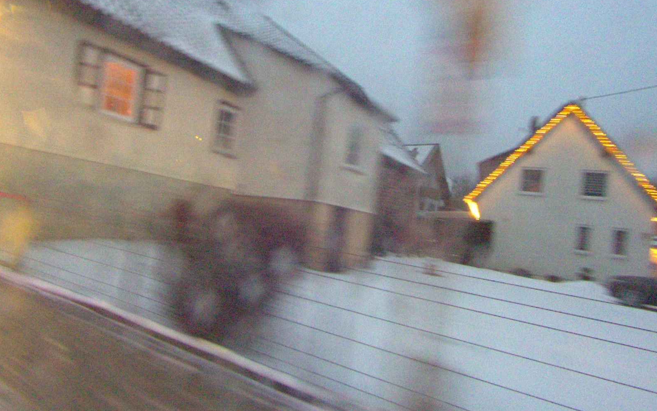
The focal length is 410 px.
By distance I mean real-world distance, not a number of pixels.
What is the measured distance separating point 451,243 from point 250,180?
936 cm

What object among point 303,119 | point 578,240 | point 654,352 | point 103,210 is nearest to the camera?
point 654,352

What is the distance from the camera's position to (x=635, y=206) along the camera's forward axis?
19907 millimetres

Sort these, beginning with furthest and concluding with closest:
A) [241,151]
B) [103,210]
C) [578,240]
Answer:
[578,240]
[241,151]
[103,210]

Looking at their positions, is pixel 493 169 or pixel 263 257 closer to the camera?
pixel 263 257

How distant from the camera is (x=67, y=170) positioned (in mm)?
8045

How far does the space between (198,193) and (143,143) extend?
192 cm

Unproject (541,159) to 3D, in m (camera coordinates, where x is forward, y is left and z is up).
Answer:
(21.54, -11.01, 2.26)

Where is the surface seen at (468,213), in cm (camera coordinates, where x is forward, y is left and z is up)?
(2839, -960, -52)

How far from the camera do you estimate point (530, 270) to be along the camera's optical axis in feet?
69.6

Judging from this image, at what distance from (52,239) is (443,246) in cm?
814

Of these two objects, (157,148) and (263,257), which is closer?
(263,257)

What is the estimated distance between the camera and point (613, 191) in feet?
66.5

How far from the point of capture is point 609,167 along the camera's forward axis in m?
20.4

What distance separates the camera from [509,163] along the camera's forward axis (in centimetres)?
2178

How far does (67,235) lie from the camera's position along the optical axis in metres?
8.09

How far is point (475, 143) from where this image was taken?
2660 mm

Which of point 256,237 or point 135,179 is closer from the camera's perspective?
point 256,237

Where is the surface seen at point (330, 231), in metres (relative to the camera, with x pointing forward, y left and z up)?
(10.78, -0.05, -0.67)

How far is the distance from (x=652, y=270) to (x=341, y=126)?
1788 centimetres

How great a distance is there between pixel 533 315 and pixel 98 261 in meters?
7.78

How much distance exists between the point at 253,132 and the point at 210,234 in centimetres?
795

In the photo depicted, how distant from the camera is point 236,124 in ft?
38.8
